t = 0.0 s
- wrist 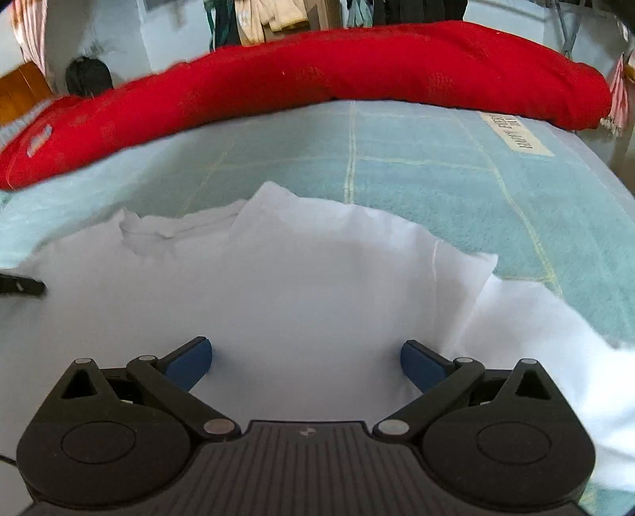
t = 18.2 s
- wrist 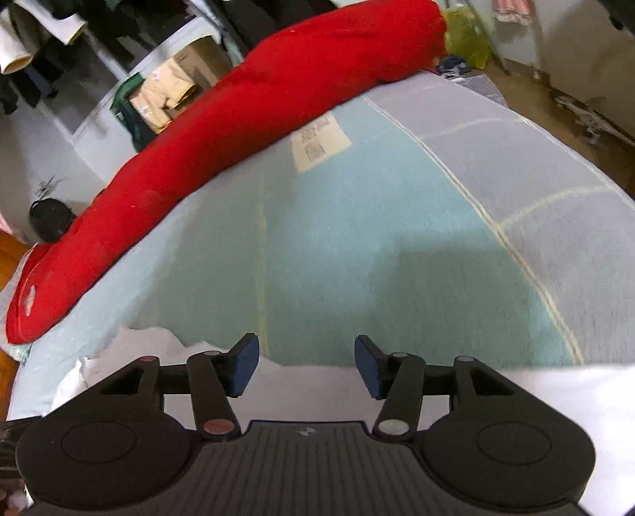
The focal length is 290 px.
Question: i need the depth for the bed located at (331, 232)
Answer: 0.261 metres

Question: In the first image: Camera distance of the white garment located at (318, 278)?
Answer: 0.173 metres

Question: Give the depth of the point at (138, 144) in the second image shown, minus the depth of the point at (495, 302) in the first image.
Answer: 1.259 metres

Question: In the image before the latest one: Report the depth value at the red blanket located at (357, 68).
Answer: 0.350 metres

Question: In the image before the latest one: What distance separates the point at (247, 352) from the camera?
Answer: 0.149 metres

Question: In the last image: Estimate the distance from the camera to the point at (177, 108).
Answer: 1.314 metres

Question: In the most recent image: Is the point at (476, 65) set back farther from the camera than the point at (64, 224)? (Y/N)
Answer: N

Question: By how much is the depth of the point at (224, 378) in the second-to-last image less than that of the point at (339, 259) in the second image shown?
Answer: 0.097 metres

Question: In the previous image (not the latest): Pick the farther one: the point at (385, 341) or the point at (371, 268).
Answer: the point at (371, 268)

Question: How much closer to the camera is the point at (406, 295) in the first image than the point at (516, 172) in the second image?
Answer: 0.041 metres

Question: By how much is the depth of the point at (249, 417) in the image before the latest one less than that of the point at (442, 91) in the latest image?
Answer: 0.207 metres

